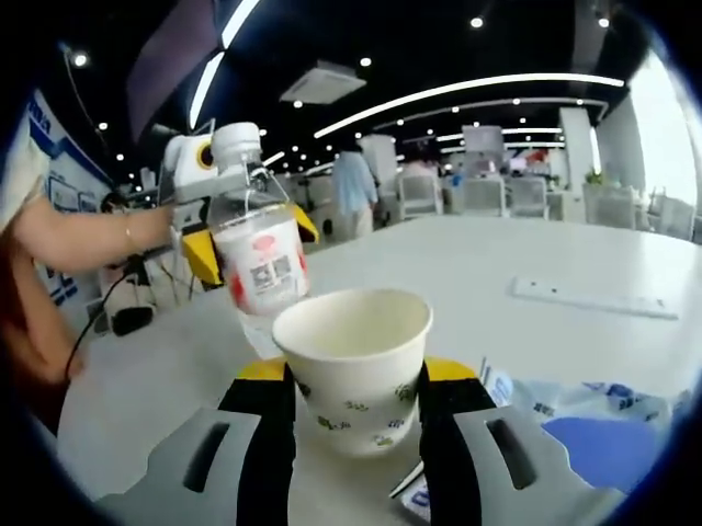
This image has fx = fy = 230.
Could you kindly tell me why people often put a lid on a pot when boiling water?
A lid keeps the heat in, so the water boils sooner.
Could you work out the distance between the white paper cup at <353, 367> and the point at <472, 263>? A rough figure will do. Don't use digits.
thirty-five centimetres
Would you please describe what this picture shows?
A gripper holds a paper cup over a white table while a second gripper holds a plastic bottle beside it, with people and chairs in a large room behind.
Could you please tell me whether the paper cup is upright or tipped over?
Upright
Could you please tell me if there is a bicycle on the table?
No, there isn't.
